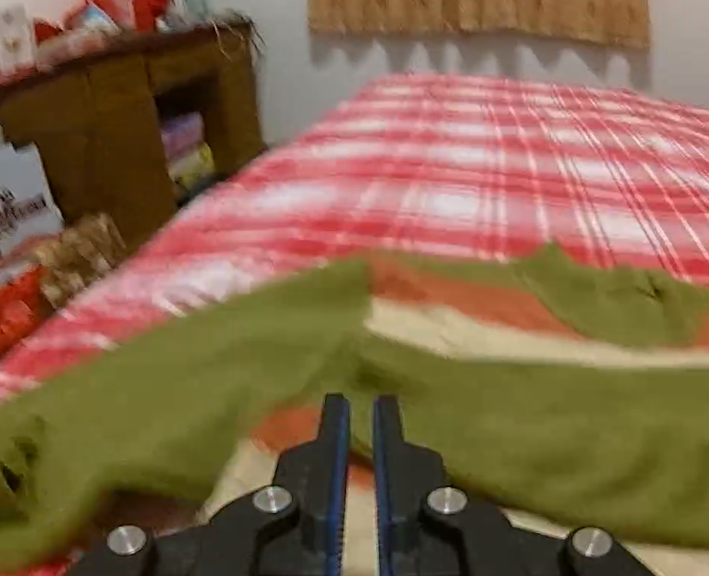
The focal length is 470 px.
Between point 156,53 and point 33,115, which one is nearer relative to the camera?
point 33,115

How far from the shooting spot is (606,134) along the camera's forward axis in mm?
653

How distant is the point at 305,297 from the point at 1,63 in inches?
66.11

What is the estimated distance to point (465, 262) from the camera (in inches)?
12.49

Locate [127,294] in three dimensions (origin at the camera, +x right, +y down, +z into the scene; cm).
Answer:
(-17.5, 0.5, 33.3)

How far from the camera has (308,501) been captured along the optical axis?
0.079 metres

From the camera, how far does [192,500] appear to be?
0.167 m

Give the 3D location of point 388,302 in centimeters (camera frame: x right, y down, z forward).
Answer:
(2.0, 0.9, 27.6)

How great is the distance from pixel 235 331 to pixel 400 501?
0.189 m

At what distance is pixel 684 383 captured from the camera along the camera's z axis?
20.4 centimetres

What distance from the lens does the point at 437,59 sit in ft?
6.183

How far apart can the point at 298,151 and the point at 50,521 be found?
1.733 ft

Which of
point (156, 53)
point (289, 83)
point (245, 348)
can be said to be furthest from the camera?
point (289, 83)

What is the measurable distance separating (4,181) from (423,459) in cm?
175.8

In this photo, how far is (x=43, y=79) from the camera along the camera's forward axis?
1.143 metres

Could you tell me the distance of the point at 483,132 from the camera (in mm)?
653

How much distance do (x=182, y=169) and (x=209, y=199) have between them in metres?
1.433

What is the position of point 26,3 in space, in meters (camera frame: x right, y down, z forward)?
(-1.277, -1.107, 1.237)

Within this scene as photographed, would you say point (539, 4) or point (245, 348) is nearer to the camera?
point (245, 348)

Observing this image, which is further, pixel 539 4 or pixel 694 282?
pixel 539 4

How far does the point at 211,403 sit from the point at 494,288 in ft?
0.609

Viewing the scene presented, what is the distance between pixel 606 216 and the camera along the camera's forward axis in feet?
1.322

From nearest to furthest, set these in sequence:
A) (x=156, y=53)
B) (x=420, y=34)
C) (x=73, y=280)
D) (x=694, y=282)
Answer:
(x=694, y=282), (x=73, y=280), (x=156, y=53), (x=420, y=34)
